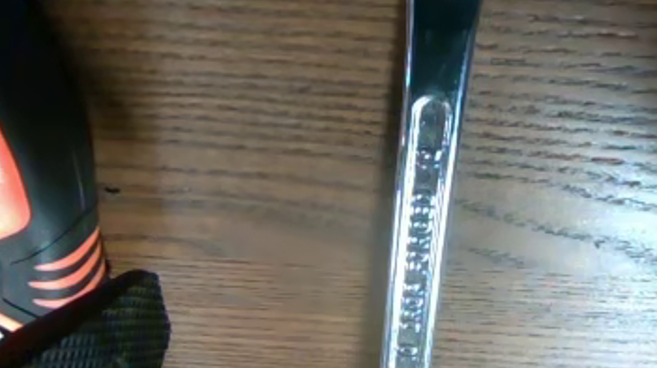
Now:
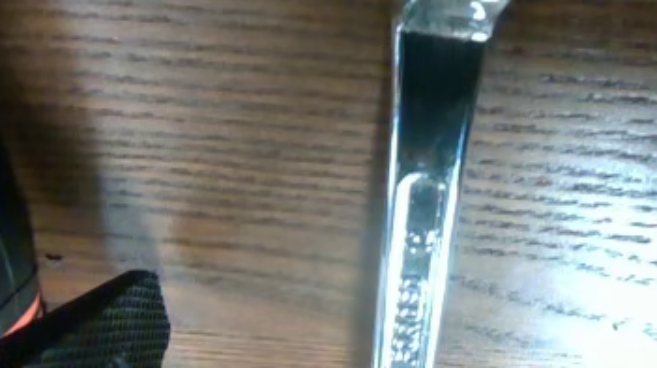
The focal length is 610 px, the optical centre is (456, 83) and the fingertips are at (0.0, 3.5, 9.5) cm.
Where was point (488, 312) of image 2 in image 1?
[488, 234]
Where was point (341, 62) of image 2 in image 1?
[365, 7]
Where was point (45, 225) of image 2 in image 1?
[107, 159]
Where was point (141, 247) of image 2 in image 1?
[189, 179]
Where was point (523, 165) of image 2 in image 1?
[515, 95]
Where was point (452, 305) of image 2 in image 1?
[455, 228]
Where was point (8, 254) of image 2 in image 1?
[81, 180]
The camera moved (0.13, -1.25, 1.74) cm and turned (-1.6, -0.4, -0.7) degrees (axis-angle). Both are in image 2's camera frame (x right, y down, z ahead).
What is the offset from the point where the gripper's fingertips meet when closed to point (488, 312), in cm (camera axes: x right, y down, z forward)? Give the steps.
Match in image 1: (488, 234)
Lens distortion: small
Corrected for the turn = (488, 234) rotated by (1.6, 0.4, 0.7) degrees = (490, 216)
Shift in y = 216 - 312 = -96 px
Pixels from centre = 216 - 83 = 133 px
Depth = (focal length * move down - pixels from centre * move ahead) / shift = (610 * (-1.25) - 133 * 1.74) / (-96) = (-762.5 - 231.42) / (-96) = -993.92 / (-96) = 10.4 cm
Right of the camera = (x - centre x) * depth / focal length = (488 - 456) * 10.4 / 610 = 0.5 cm
Down from the camera = (y - centre y) * depth / focal length = (312 - 83) * 10.4 / 610 = 3.9 cm
Offset = (right, down, depth) - fingertips = (0.5, 3.9, 10.4) - (0.0, 3.5, 9.5) = (0.5, 0.4, 0.9) cm
Would the fingertips close on that exact spot? maybe
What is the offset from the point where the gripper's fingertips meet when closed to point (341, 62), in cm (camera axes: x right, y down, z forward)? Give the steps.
Match in image 1: (365, 7)
Lens distortion: small
Corrected for the turn = (365, 7) rotated by (1.6, 0.4, 0.7) degrees = (370, -11)
Shift in y = -11 - 62 = -73 px
Pixels from centre = -11 - 83 = -94 px
Depth = (focal length * move down - pixels from centre * move ahead) / shift = (610 * (-1.25) - (-94) * 1.74) / (-73) = (-762.5 - (-163.56)) / (-73) = -598.94 / (-73) = 8.2 cm
Right of the camera = (x - centre x) * depth / focal length = (341 - 456) * 8.2 / 610 = -1.5 cm
Down from the camera = (y - centre y) * depth / focal length = (62 - 83) * 8.2 / 610 = -0.3 cm
Offset = (right, down, depth) - fingertips = (-1.5, -0.3, 8.2) - (0.0, 3.5, 9.5) = (-1.5, -3.8, -1.3) cm
Would the fingertips close on that exact spot? no
